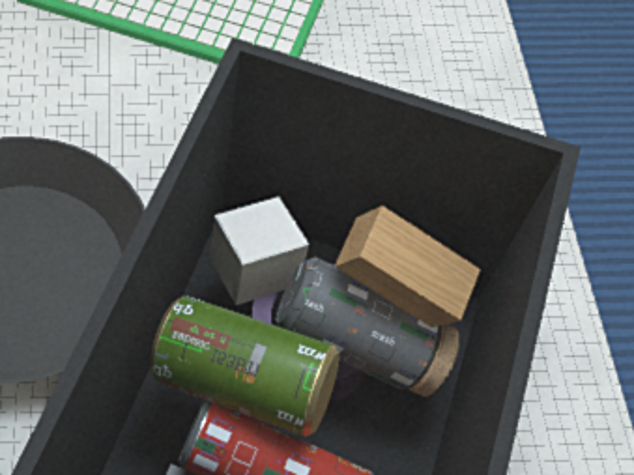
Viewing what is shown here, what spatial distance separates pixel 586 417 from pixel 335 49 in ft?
1.414

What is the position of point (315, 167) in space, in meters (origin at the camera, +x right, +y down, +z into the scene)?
(-0.002, -0.057, 0.836)

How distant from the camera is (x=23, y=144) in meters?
0.891

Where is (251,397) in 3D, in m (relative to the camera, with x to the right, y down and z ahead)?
(-0.045, 0.109, 0.700)

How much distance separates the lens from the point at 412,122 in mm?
755

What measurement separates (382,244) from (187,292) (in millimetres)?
223

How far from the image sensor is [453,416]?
32.35 inches

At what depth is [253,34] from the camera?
40.40 inches

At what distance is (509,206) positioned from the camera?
0.801m

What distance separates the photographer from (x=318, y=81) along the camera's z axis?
0.748 meters

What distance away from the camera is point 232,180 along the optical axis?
0.888 metres

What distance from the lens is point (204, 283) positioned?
0.887m
